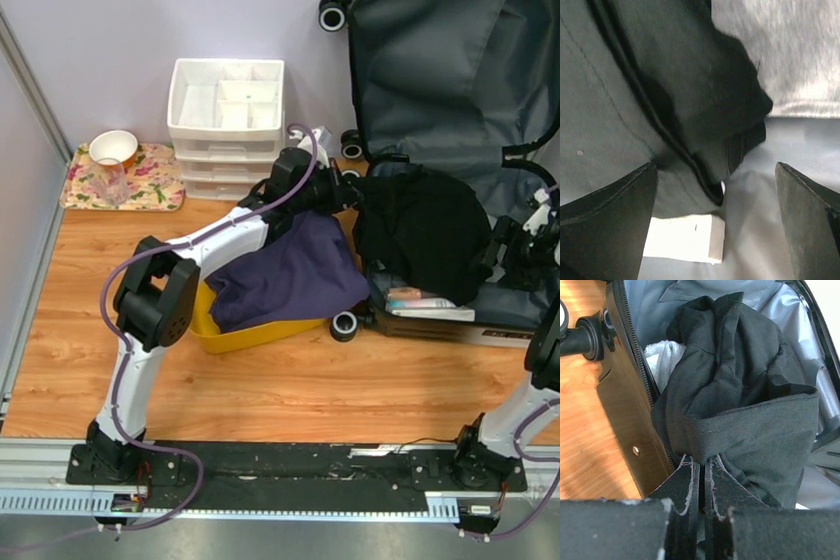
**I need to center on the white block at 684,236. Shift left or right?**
Left.

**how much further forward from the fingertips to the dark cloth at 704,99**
Around 1.6 cm forward.

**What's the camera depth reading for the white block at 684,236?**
20.6 cm from the camera.

